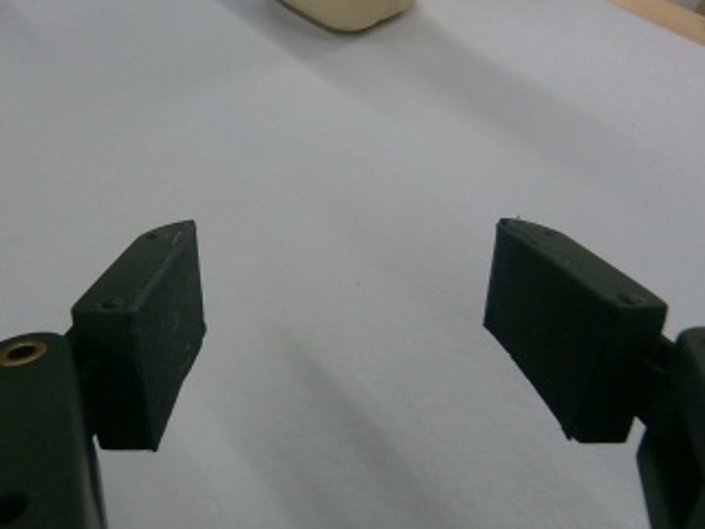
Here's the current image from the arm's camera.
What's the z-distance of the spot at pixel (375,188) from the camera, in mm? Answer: 211 mm
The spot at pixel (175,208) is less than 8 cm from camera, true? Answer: no
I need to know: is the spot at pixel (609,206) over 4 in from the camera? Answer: yes
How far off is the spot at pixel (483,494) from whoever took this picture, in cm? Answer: 14.2 cm
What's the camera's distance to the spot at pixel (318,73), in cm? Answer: 25.7 cm
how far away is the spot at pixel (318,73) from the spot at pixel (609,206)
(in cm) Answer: 15.7 cm
